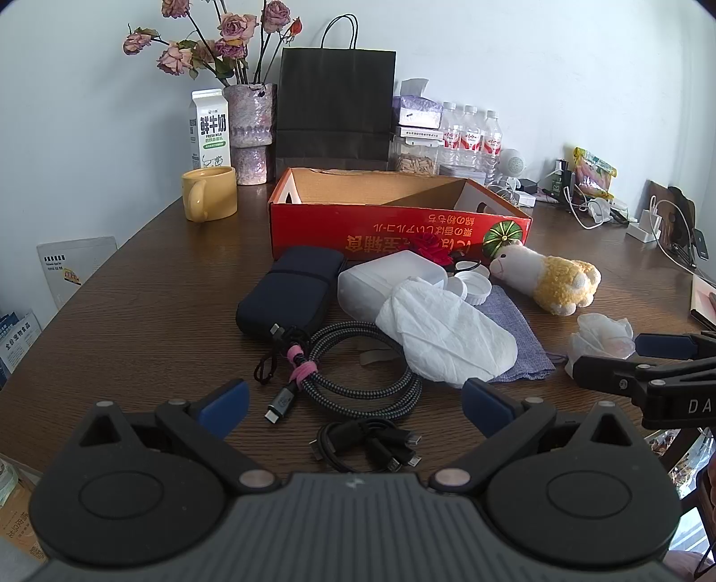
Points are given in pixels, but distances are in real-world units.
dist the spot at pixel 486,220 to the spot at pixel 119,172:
37.8 inches.
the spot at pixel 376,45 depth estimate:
25.7 inches.
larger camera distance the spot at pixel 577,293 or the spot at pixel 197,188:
The spot at pixel 197,188.
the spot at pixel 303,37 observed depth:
24.6 inches.
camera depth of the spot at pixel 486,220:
14.9 inches.
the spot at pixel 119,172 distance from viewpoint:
29.2 inches.
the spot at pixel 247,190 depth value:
26.9 inches.
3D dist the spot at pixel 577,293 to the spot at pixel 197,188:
20.5 inches.
